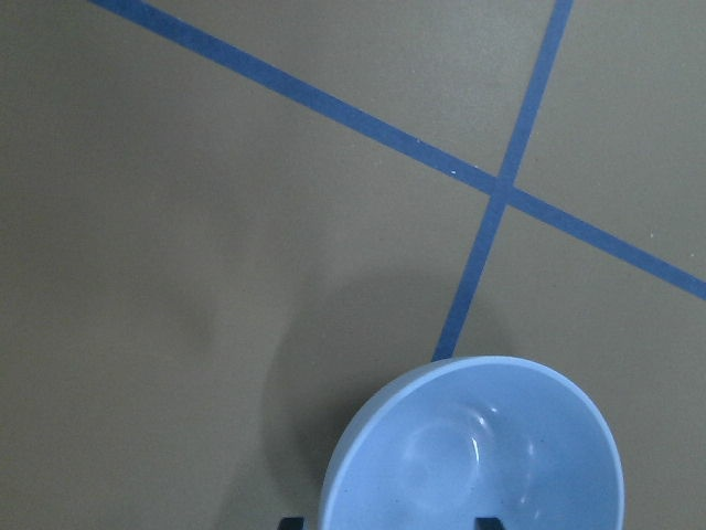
Prompt: Compute the depth of the surface at (648, 225) in camera coordinates. Use cm. Number only.
Response: 29.1

Prompt: Taking depth into account, what's the distance between the surface at (104, 388) and the surface at (75, 401) in cm? Number only.
Response: 1.2

Prompt: So how far away from us is the surface at (378, 458) in this picture in cm? Number only.
Response: 24.0

Prompt: If you stretched a string from the surface at (385, 105) straight to the surface at (648, 225), how long would it be in cm? Number only.
Response: 16.8

Prompt: How much is the distance from the surface at (64, 287) to the surface at (378, 458) in cm? Number only.
Response: 15.7

Prompt: How far away from the viewer does the surface at (75, 401) sit in cm? Number only.
Response: 21.5

Prompt: How much distance separates the camera from the surface at (385, 105) in cm? Number only.
Response: 24.6

Prompt: For this image, determine the depth of the surface at (64, 287). Use cm. Number only.
Response: 21.2

